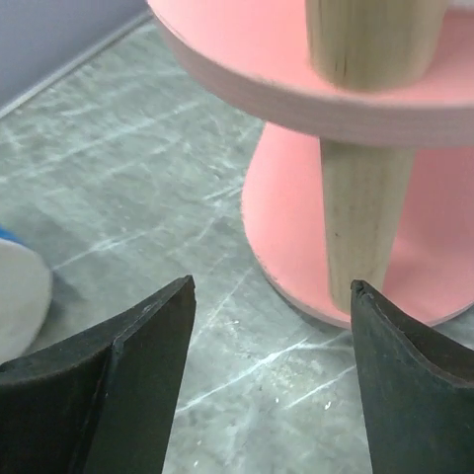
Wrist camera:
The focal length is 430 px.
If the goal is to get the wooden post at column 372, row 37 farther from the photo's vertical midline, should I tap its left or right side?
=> Left
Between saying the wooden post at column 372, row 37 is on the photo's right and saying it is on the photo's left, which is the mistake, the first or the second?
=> The second
